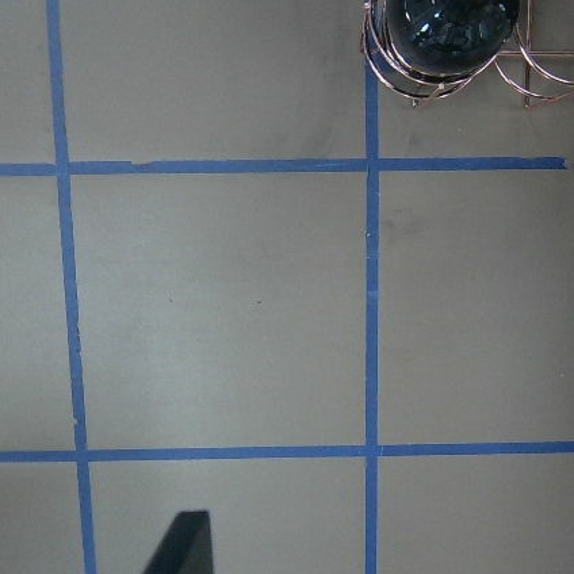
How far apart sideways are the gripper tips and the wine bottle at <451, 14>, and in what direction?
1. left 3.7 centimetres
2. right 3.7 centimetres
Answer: 2
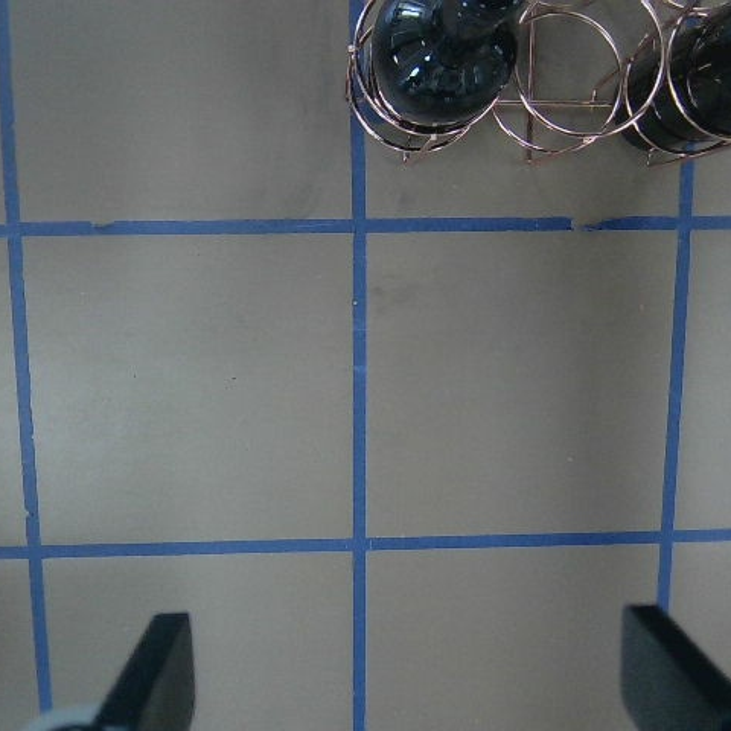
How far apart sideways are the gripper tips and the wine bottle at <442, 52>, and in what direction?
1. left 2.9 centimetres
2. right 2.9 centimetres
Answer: 2
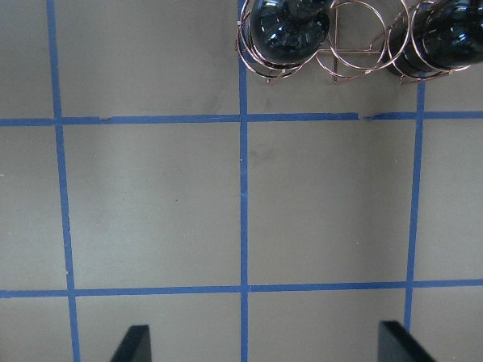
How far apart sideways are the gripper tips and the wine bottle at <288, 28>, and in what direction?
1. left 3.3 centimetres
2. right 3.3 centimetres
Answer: 2
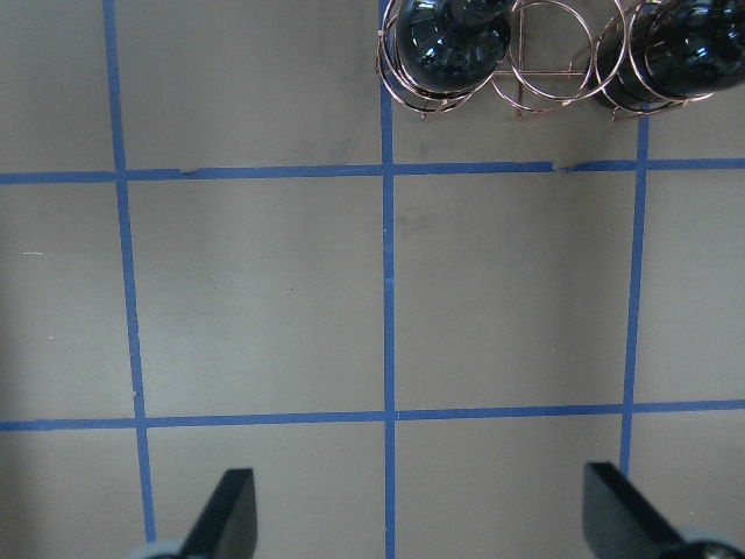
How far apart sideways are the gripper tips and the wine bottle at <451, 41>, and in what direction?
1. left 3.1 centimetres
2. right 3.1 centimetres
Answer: 2
